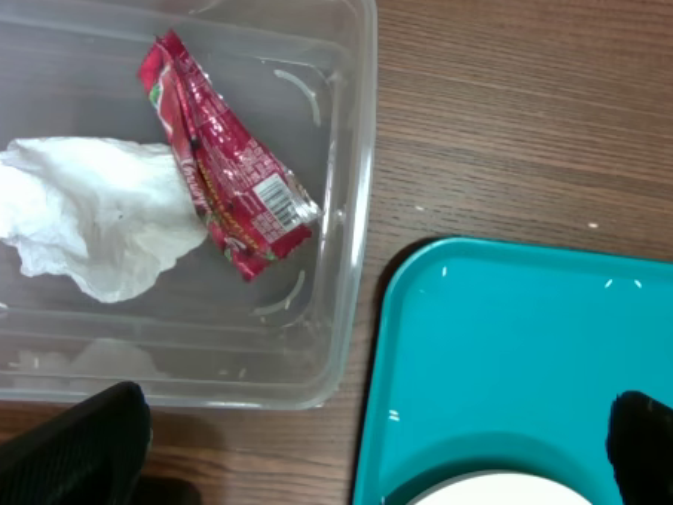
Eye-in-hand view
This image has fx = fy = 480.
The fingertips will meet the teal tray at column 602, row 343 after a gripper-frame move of 15 cm right, 14 cm down and 19 cm forward.
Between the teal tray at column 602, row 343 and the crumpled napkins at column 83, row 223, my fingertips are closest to the crumpled napkins.
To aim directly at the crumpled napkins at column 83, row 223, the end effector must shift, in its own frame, down.
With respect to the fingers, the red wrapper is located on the left.
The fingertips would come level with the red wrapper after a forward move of 19 cm.
